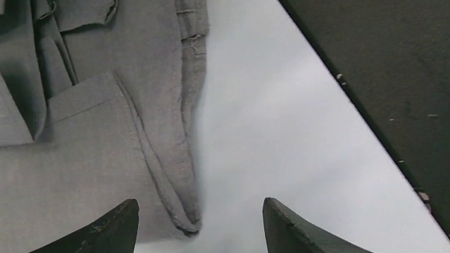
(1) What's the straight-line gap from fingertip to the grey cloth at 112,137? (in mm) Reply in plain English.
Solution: I estimate 82mm.
